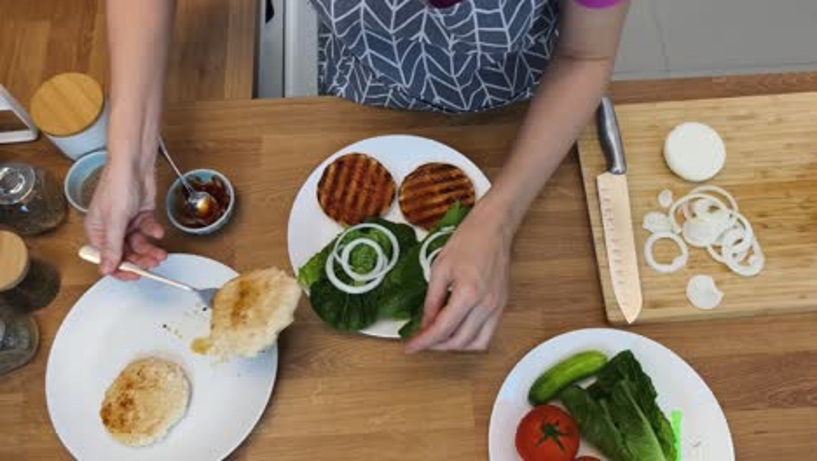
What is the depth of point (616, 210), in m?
1.115
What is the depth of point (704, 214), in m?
1.138
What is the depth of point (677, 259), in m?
1.105
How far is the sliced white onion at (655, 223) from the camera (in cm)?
112.6
